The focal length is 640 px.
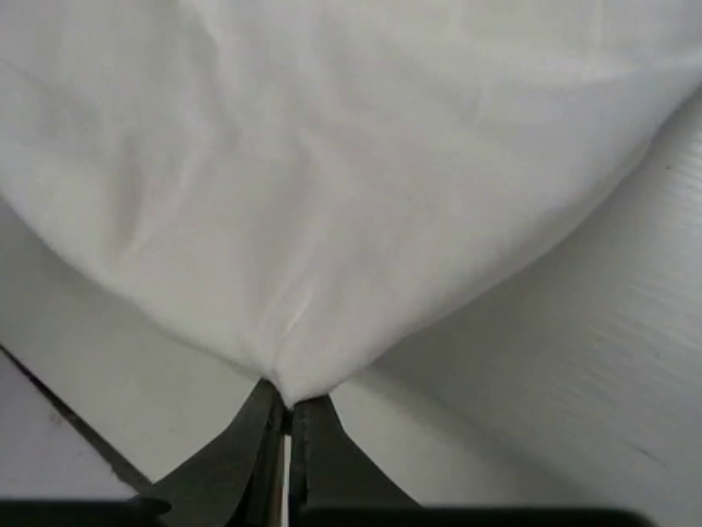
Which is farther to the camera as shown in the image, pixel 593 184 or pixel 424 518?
pixel 593 184

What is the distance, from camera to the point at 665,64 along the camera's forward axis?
20.8cm

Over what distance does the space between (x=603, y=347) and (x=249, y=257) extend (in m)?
0.129

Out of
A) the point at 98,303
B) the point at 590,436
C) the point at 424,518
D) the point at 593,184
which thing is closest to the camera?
the point at 424,518

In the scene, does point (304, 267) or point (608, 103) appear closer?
point (304, 267)

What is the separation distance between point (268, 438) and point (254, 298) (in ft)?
0.239

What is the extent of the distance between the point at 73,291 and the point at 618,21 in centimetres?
31.5

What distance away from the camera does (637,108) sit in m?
0.207

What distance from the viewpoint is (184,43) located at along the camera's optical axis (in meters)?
0.242

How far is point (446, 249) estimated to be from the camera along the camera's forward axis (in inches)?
7.65

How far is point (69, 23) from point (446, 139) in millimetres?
139

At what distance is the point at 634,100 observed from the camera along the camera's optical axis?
20.8 centimetres

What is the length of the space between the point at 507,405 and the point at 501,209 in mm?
83

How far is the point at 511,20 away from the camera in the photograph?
229 mm

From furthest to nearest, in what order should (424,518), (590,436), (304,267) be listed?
(590,436) → (304,267) → (424,518)

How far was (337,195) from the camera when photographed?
0.212m

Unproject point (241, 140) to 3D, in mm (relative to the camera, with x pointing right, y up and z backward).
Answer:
(-38, 42, -222)

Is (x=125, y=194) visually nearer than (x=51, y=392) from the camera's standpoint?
Yes

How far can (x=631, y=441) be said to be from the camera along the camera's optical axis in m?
0.220

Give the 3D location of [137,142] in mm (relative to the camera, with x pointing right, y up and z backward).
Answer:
(-70, 39, -208)

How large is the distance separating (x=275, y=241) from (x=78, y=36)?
0.110m

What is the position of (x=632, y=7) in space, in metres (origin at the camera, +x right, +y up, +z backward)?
(0.090, 0.082, -0.215)

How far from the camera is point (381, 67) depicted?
23.7 centimetres
